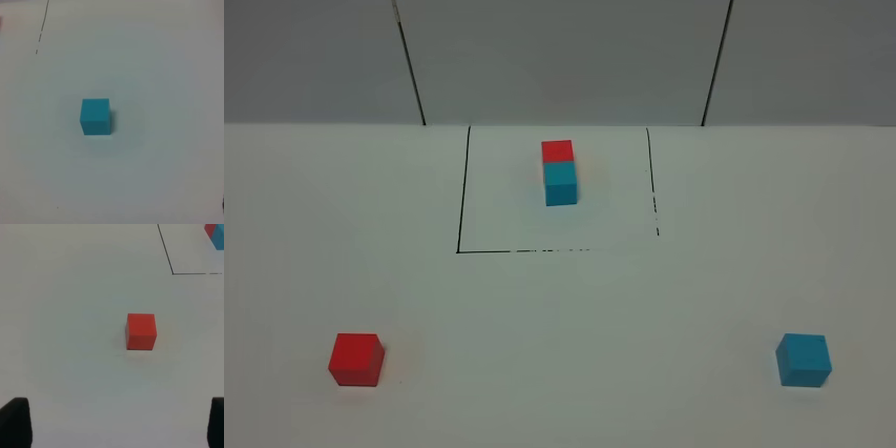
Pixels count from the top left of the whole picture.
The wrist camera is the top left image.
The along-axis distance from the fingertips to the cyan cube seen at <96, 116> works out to 0.27 metres.
